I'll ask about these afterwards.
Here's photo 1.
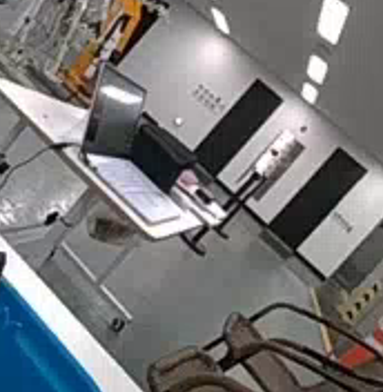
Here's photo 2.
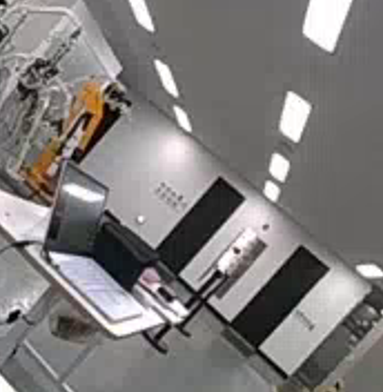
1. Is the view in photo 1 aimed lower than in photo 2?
yes
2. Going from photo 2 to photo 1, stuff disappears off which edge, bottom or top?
top
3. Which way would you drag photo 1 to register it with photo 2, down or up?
down
